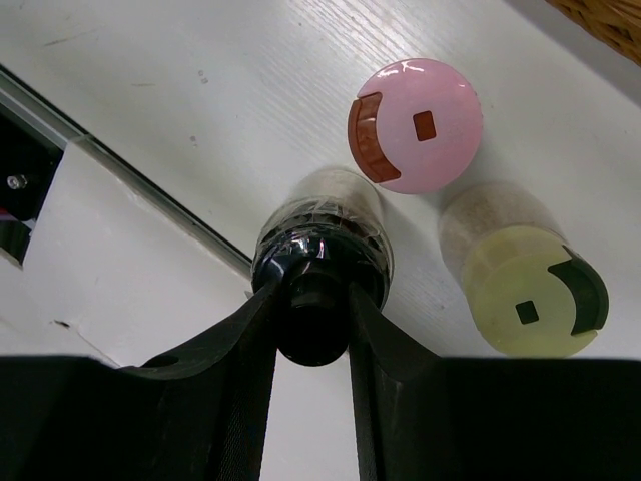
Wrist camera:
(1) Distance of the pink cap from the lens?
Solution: 135 mm.
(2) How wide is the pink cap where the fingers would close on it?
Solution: 45 mm.
